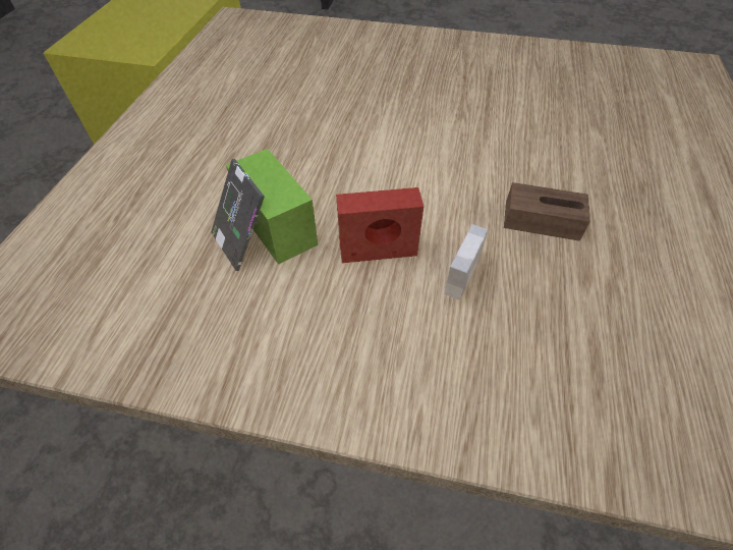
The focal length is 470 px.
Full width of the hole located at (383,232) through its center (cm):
3.9
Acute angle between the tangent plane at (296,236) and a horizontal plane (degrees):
90
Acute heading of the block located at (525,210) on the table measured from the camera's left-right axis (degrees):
14
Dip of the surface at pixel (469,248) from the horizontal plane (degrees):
0
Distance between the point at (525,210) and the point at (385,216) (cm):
17.1
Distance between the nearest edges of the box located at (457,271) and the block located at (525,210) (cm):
5.9
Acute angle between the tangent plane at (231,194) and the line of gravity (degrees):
29
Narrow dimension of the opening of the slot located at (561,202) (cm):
1.2
